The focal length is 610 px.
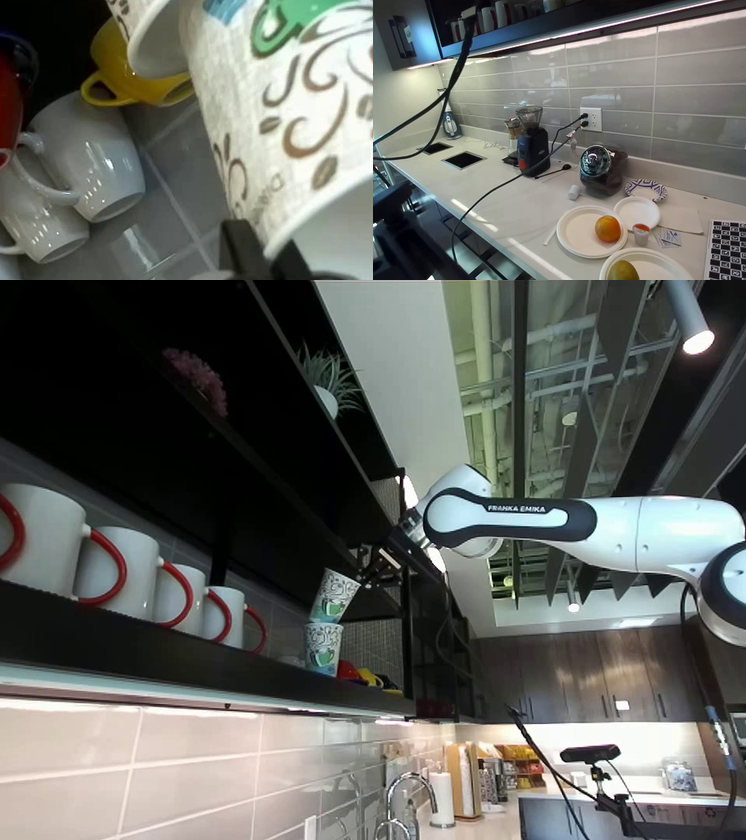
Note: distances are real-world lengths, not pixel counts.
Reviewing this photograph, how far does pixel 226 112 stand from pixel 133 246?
45.3 cm

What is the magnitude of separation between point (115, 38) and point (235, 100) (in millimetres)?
276

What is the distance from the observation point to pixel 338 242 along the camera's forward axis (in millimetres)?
195

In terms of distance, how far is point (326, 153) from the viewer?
14.6cm

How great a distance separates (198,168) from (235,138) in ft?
1.301

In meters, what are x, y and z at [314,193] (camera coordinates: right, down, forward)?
(0.029, 0.013, 0.143)

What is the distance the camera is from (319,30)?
169 millimetres

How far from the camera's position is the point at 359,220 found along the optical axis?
197 mm

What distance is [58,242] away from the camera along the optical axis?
1.866ft

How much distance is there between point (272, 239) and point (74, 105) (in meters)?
0.394

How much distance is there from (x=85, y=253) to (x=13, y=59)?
32.4 cm

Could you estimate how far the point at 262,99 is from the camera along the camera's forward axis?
0.169 meters

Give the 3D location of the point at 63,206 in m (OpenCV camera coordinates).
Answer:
(-0.113, 0.061, 0.555)

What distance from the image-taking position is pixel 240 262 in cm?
14.2

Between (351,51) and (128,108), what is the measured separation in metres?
0.445

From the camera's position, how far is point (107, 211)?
0.546 meters

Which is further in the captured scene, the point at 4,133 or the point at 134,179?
the point at 134,179

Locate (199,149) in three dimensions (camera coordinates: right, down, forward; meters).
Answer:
(0.012, 0.009, 0.568)

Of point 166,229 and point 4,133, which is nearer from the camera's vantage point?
point 4,133

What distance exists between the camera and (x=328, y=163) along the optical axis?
0.473ft
